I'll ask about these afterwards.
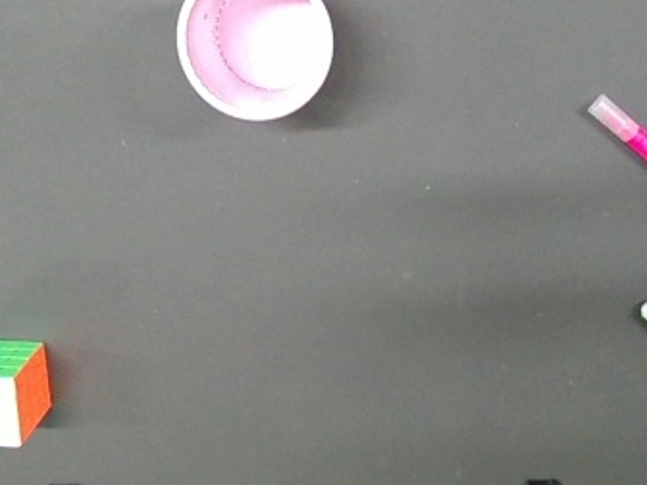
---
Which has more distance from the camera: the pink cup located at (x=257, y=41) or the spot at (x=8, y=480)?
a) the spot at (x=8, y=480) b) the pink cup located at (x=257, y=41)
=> a
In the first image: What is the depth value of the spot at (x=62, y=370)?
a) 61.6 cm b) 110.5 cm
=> a
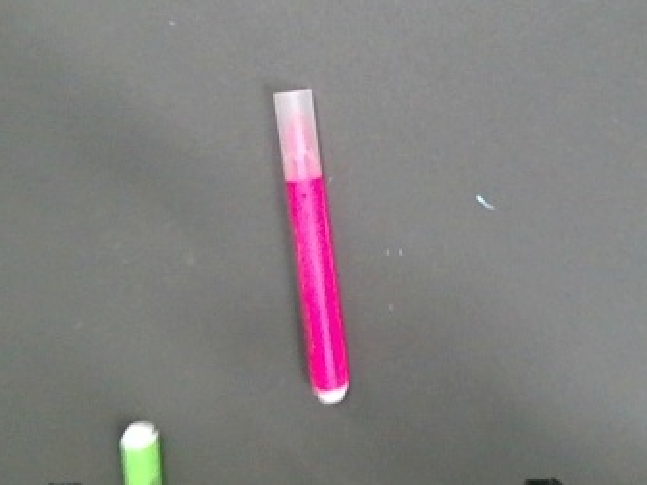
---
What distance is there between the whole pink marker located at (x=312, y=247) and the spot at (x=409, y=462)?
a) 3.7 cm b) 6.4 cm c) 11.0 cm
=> c
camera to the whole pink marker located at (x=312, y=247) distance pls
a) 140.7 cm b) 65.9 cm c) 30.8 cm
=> c
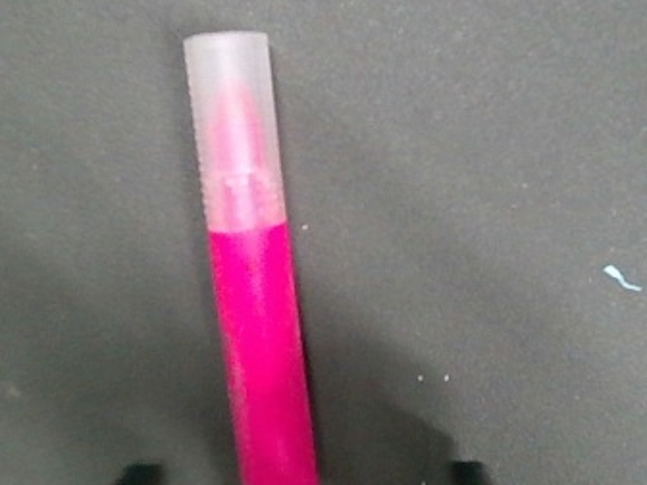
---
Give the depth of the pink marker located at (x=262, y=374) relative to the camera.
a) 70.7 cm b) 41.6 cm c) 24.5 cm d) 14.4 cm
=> d
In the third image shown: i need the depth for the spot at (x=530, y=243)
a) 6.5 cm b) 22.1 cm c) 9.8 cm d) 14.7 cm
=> d
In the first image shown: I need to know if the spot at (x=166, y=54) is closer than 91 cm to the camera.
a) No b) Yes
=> b
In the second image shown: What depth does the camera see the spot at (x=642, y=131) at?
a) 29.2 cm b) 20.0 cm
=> a
